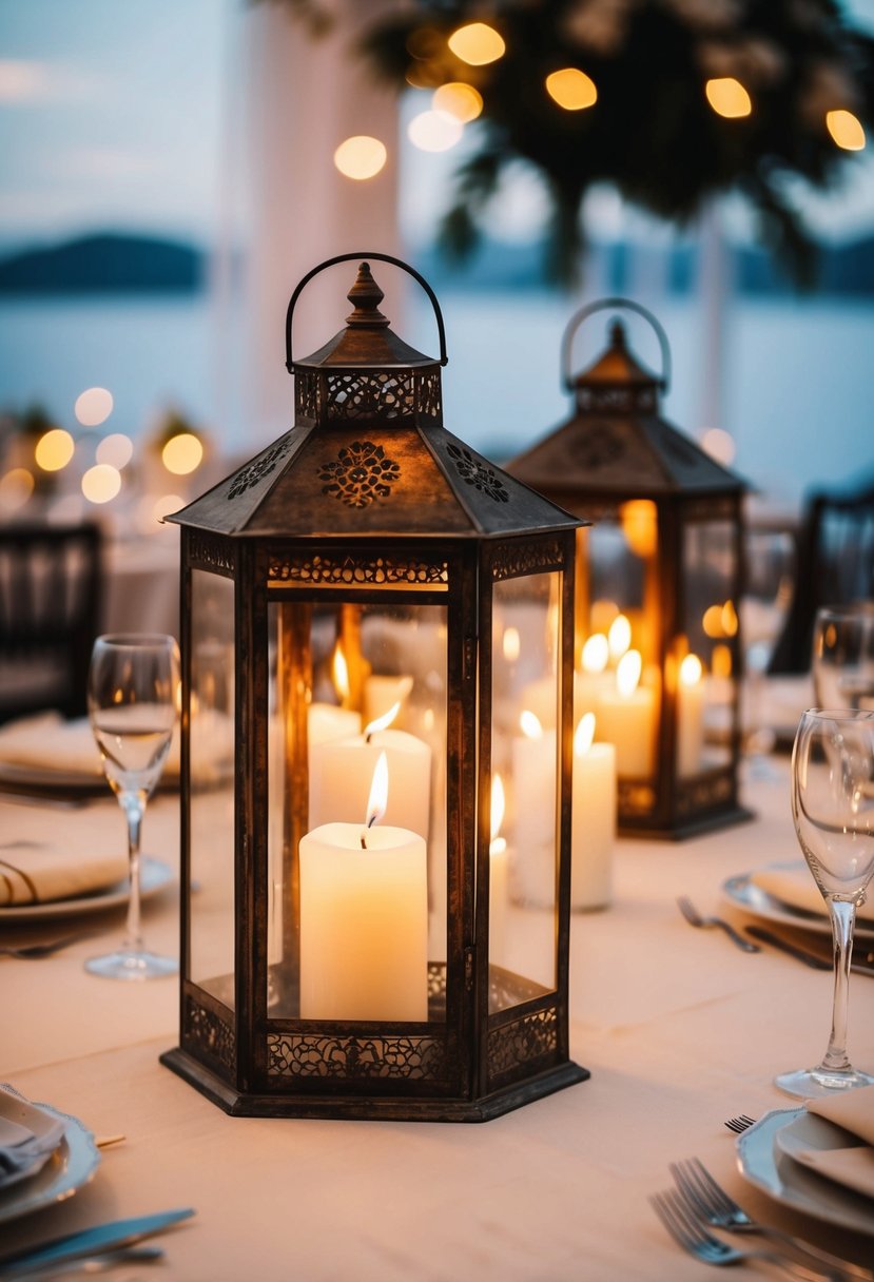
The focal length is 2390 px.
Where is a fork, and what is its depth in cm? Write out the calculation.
Pixel: (714, 920)
Endpoints: (677, 901), (760, 951)
Size in the image = √((760 - 677)² + (951 - 901)²) = 97 px
Physical size ≈ 6.4 cm
Depth = focal length × physical size / size in the image = 2390 × 6.4 / 97 = 157.7 cm
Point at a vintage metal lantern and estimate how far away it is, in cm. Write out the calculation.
Pixel: (368, 760)
Endpoints: (374, 254), (374, 1113)
Size in the image = 1113 - 254 = 859 px
Physical size ≈ 45.4 cm
Depth = focal length × physical size / size in the image = 2390 × 45.4 / 859 = 126.3 cm
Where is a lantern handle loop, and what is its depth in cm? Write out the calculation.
Pixel: (364, 258)
Endpoints: (291, 297), (435, 295)
Size in the image = √((435 - 291)² + (297 - 295)²) = 144 px
Physical size ≈ 7.7 cm
Depth = focal length × physical size / size in the image = 2390 × 7.7 / 144 = 127.8 cm
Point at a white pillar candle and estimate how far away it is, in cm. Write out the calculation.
Pixel: (590, 818)
Endpoints: (590, 713), (590, 906)
Size in the image = 906 - 713 = 193 px
Physical size ≈ 12.8 cm
Depth = focal length × physical size / size in the image = 2390 × 12.8 / 193 = 158.5 cm
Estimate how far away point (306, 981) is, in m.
1.271
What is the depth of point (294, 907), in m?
1.289
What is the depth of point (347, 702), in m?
1.455
